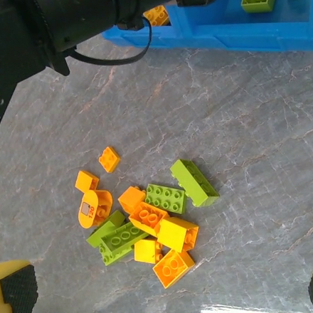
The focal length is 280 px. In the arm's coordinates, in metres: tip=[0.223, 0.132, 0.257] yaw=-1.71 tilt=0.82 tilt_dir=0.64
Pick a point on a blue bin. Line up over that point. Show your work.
Blue bin: pixel (225, 36)
Where the gripper would land: (311, 220)
Error right in the image ≈ -0.066 m
Error up in the image ≈ 0.198 m
Image right, in the arm's axes = (cos(yaw), sin(yaw)) = (cos(-1.71), sin(-1.71)) = (-0.139, -0.990)
Image up, in the arm's axes = (-sin(yaw), cos(yaw)) = (0.990, -0.139)
Move = error right · image right + error up · image up = -0.066 · (-0.139, -0.990) + 0.198 · (0.990, -0.139) = (0.205, 0.038) m
New position = tip + move = (0.223, 0.132) + (0.205, 0.038) = (0.428, 0.170) m
Length of the move = √(0.205² + 0.038²) = 0.208 m
Lined up already (within 0.02 m)? 0.208 ≥ 0.02, so no
